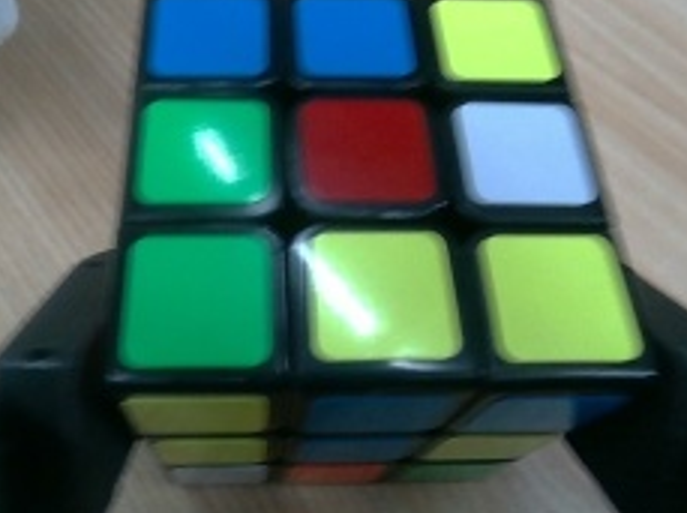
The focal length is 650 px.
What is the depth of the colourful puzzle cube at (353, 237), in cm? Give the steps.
Physical size ≈ 4.7 cm
Edge pixels: (121, 237), (607, 237)
Apparent size = 607 - 121 = 486 px
Depth = focal length * physical size / apparent size = 650 * 4.7 / 486 = 6.3 cm
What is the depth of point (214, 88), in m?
0.07
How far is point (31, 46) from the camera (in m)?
0.16
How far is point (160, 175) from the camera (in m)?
0.07
